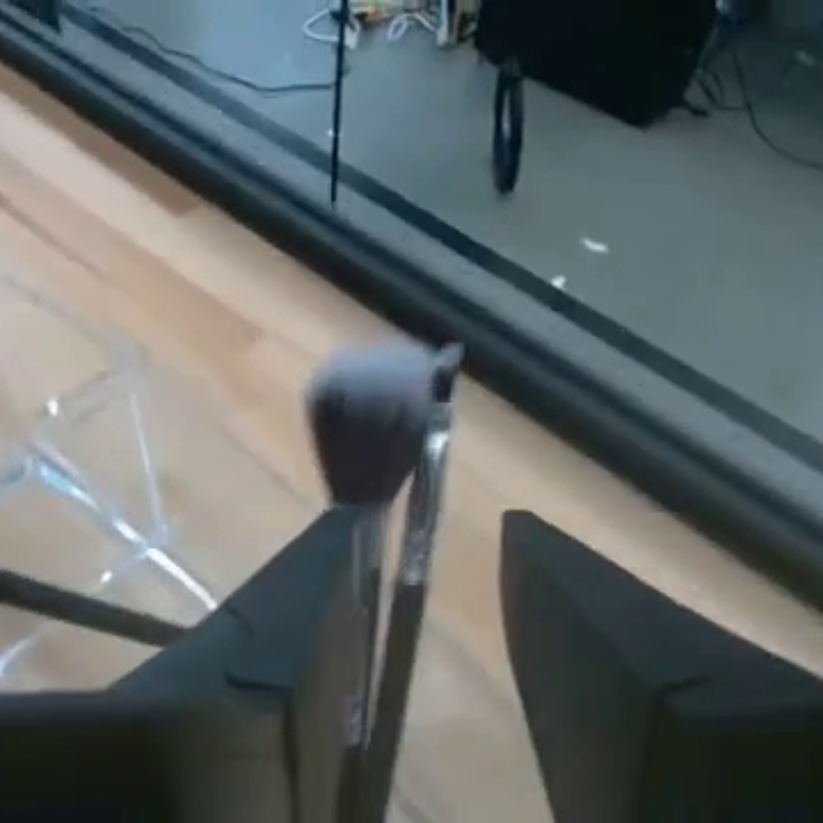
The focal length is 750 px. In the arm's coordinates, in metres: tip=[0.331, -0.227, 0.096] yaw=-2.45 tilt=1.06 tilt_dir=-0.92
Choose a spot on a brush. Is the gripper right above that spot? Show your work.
Brush: pixel (380, 490)
Going straight down, the gripper lands at: (369, 760)
Error right in the image ≈ -0.008 m
Error up in the image ≈ 0.009 m
Image right, in the arm's axes = (cos(yaw), sin(yaw)) = (cos(-2.45), sin(-2.45)) = (-0.770, -0.638)
Image up, in the arm's axes = (-sin(yaw), cos(yaw)) = (0.638, -0.770)
Move = error right × image right + error up × image up = -0.008 × (-0.770, -0.638) + 0.009 × (0.638, -0.770) = (0.012, -0.002) m
Goal = tip + move = (0.331, -0.227) + (0.012, -0.002) = (0.343, -0.229) m
Length of the move = √(0.012² + (-0.002)²) = 0.012 m
Lined up (within 0.02 m)? 0.012 < 0.02, so yes
